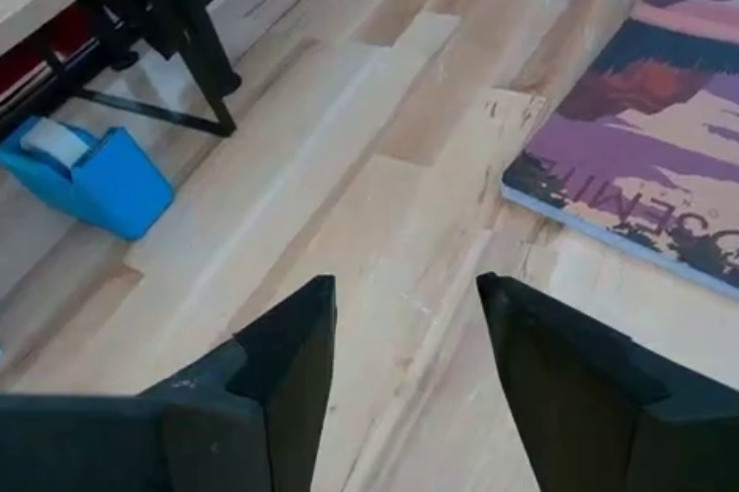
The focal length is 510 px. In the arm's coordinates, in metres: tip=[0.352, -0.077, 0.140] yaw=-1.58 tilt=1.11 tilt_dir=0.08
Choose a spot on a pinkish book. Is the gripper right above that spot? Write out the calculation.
Pinkish book: pixel (686, 160)
Spot straight below the gripper: (439, 486)
Offset right in the picture ~ 0.155 m
Offset up in the picture ~ 0.149 m
Picture right, in the arm's axes = (cos(yaw), sin(yaw)) = (cos(-1.58), sin(-1.58)) = (-0.009, -1.000)
Picture up, in the arm's axes = (-sin(yaw), cos(yaw)) = (1.000, -0.009)
Move = offset right * picture right + offset up * picture up = 0.155 * (-0.009, -1.000) + 0.149 * (1.000, -0.009) = (0.148, -0.156) m
New position = tip + move = (0.352, -0.077) + (0.148, -0.156) = (0.500, -0.233) m
Distance to move = sqrt(0.148**2 + (-0.156)**2) = 0.215 m
Lined up (within 0.02 m)? 0.215 >= 0.02, so no
